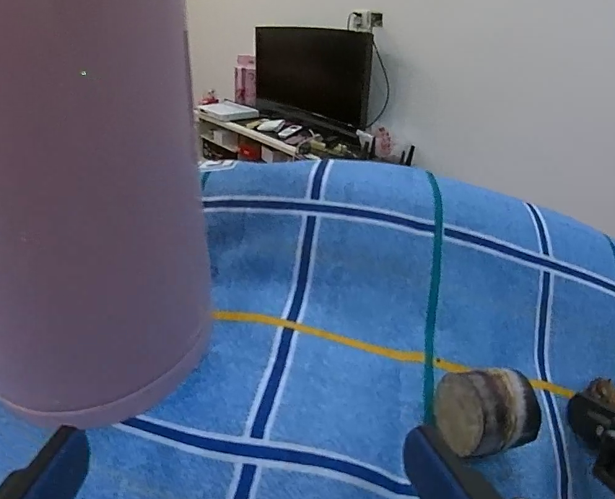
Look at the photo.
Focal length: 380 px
From the lens, point (140, 478) is about 11 cm away.
Between point (472, 94) and point (259, 258), the greater distance from the camera belongs to point (472, 94).
The distance between the camera and point (58, 350) comes out to 11 cm.
The vector from point (472, 94) to point (140, 478) has a length of 151 cm.
Going straight from point (259, 258) to point (213, 73) covers 281 cm.
Measured in 3D, the distance from point (150, 343) to point (191, 477) is 6 cm.
Between point (191, 477) and point (213, 73), the greater distance from the camera belongs to point (213, 73).
The picture puts point (150, 343) at a depth of 14 cm.
